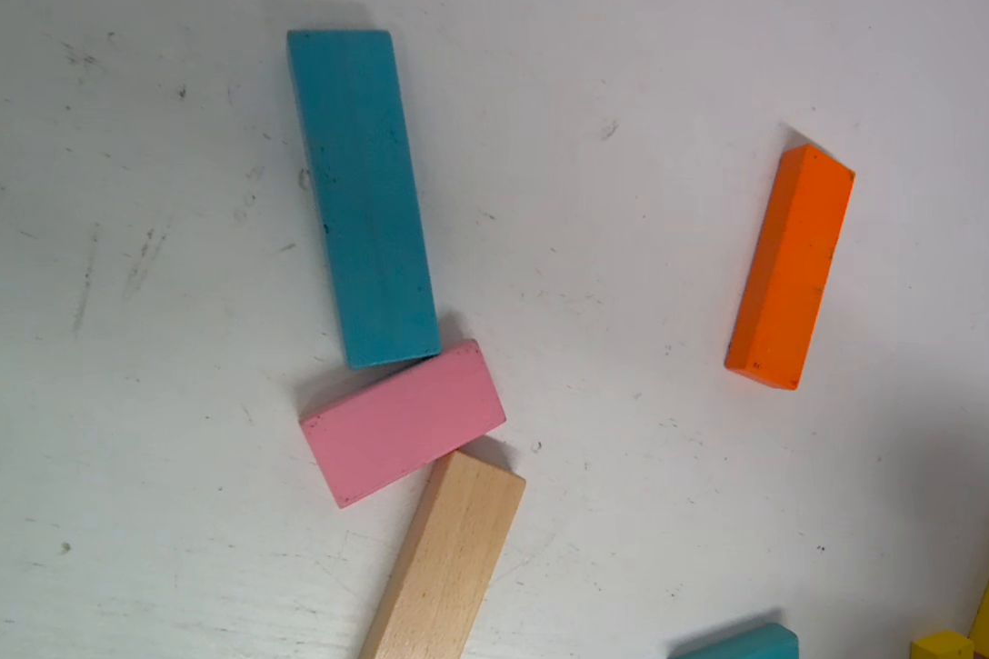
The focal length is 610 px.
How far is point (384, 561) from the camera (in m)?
0.21
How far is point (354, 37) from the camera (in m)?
0.17
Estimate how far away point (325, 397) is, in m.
0.20
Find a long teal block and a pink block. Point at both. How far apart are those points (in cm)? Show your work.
Long teal block: at (344, 63), depth ≈ 17.5 cm
Pink block: at (417, 414), depth ≈ 19.2 cm
Offset in the image plane ≈ 9.6 cm
Depth offset = 19.2 - 17.5 = 1.7 cm
Straight-line distance = sqrt(offset in the image plane^2 + depth offset^2) = sqrt(9.6^2 + 1.7^2) = 9.7 cm
